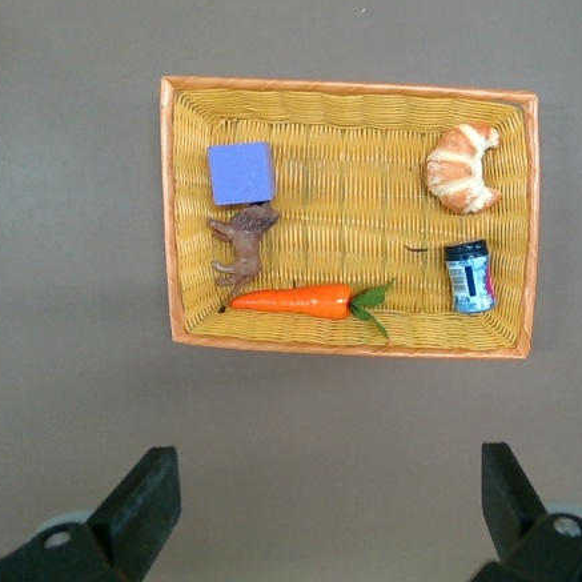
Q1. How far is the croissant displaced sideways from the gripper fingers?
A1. 108 mm to the right.

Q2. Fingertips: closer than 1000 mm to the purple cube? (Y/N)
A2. Y.

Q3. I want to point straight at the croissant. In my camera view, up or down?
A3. Up.

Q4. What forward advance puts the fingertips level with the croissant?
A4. 404 mm.

